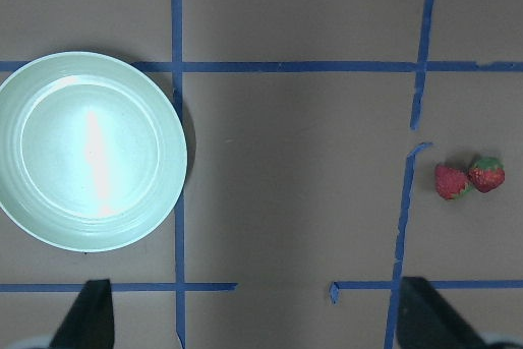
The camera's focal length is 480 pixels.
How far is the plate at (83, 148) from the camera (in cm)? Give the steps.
True size ≈ 19.6 cm
Edge pixels: (82, 52), (82, 250)
Size in pixels = 250 - 52 = 198 px
Distance from the camera = focal length * true size / size in pixels = 480 * 19.6 / 198 = 47.5 cm
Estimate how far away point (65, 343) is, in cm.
11.0
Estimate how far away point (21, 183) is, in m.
0.477
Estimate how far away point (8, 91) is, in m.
0.443
